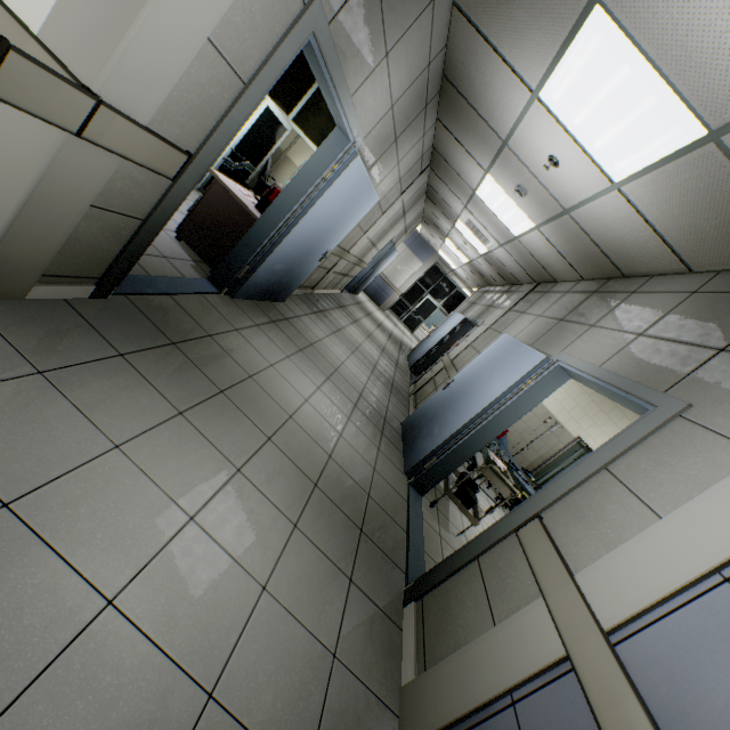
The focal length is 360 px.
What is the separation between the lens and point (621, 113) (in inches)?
95.7

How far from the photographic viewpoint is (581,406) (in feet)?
23.7

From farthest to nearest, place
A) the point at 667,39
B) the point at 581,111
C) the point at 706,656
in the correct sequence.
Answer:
the point at 581,111, the point at 667,39, the point at 706,656

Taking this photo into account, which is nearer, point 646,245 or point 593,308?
point 646,245

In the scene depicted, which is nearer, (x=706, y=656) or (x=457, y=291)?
(x=706, y=656)

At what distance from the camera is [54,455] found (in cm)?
152

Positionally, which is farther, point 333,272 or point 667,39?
point 333,272

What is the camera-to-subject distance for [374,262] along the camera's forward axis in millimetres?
11555

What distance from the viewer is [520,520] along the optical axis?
232 centimetres

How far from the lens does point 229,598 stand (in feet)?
5.42

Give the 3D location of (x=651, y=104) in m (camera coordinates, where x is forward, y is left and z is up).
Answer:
(2.20, -1.73, 1.57)

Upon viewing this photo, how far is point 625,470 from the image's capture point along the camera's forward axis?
2047 mm

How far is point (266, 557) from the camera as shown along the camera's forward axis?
196 cm

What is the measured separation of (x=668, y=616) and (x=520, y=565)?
2.56ft

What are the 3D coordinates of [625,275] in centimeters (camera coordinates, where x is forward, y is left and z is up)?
(401, -286, 98)

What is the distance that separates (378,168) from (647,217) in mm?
3054

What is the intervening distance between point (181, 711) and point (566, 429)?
768 centimetres

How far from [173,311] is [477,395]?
3295mm

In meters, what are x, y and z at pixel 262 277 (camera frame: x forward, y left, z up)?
(4.25, 1.19, 1.02)

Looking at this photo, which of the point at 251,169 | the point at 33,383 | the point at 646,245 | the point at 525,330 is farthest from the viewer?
the point at 251,169

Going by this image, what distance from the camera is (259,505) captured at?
2.20 metres

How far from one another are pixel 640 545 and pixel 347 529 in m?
1.77

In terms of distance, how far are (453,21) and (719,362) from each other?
3324 millimetres
